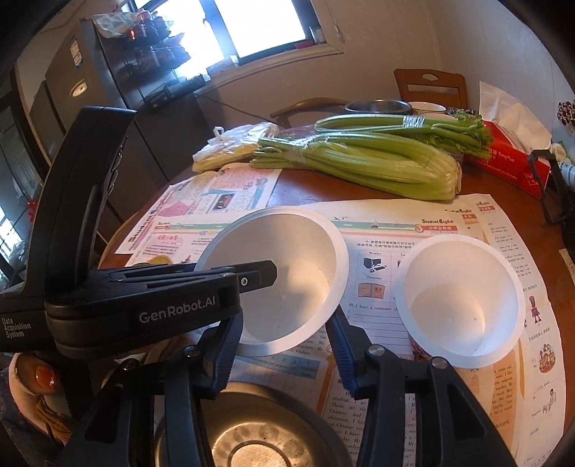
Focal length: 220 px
Input: How far into the scene is the metal bowl seen at (x=258, y=431), counting from the camera?
Output: It's about 0.130 meters away.
Input: Which is nearest the camera out of the spot at (x=449, y=183) and the spot at (x=133, y=253)?
Output: The spot at (x=449, y=183) sits closer.
Input: How much distance separates the camera from the spot at (x=384, y=115)?
Output: That's 0.313 meters.
Input: Give the depth of the spot at (x=405, y=289) relative to the camera.
Output: Close to 0.129 meters.
Input: I need the actual distance from the metal bowl seen at (x=258, y=431) to the spot at (x=384, y=115), not the on-screen one.
Output: That's roughly 0.473 meters.
Input: Quick one: the spot at (x=177, y=374) or the spot at (x=270, y=266), which is farther out from the camera?
Output: The spot at (x=270, y=266) is more distant.
Input: If I'm looking through this camera, how far away is the spot at (x=267, y=237)?
Output: 0.169 meters, roughly.
